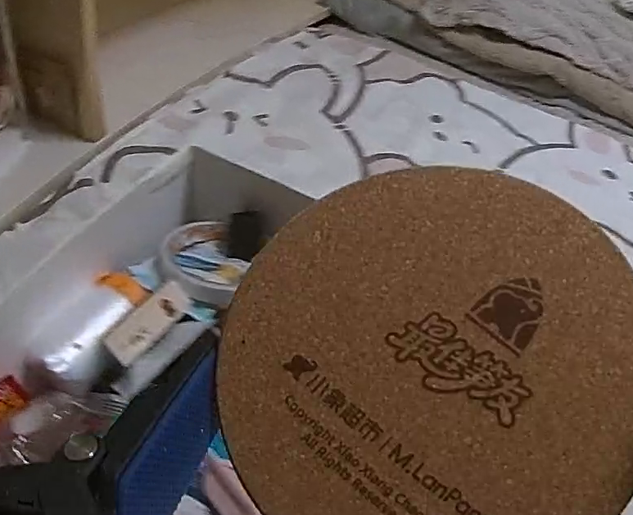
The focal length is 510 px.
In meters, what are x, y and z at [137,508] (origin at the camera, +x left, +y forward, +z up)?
(0.034, 0.077, -0.044)

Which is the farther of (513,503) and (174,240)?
(174,240)

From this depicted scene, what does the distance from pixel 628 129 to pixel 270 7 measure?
695 millimetres

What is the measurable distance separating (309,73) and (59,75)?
0.372 meters

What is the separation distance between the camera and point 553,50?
736 millimetres

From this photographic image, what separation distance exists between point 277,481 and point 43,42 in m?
0.502

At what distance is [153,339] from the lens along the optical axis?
27.3 cm

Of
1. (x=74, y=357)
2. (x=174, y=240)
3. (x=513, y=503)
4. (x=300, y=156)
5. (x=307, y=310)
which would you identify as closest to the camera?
(x=513, y=503)

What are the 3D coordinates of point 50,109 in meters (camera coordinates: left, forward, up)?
(0.304, 0.486, 0.147)

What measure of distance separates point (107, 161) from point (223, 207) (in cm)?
19.1

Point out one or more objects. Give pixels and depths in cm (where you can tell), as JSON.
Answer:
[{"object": "cork coaster", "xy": [440, 378], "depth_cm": 9.4}, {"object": "box", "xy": [59, 243]}]

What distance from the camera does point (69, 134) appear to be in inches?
19.52

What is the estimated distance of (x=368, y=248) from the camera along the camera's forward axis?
4.20 inches

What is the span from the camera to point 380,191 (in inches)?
4.37

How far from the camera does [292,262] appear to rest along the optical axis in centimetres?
11.0

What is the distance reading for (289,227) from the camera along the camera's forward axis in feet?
0.372

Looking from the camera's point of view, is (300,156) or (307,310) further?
(300,156)

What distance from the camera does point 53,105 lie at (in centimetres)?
48.0
